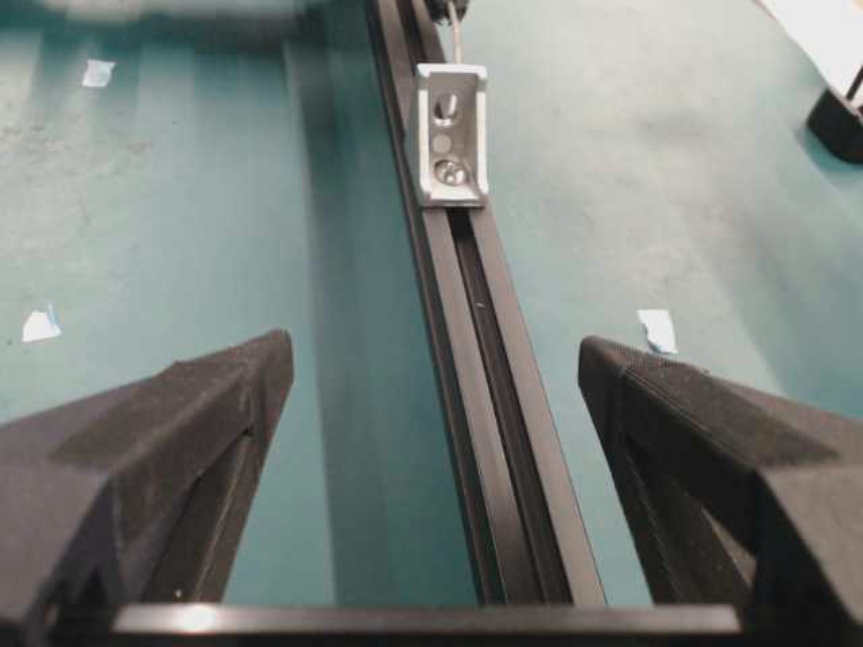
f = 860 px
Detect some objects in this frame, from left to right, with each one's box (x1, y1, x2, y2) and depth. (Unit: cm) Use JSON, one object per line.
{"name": "white tape piece", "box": [22, 305, 62, 342], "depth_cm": 23.1}
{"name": "white tape piece", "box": [82, 59, 116, 88], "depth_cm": 31.4}
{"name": "silver metal bracket", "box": [406, 63, 489, 208], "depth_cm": 24.4}
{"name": "white tape piece", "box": [638, 310, 678, 355], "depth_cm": 26.8}

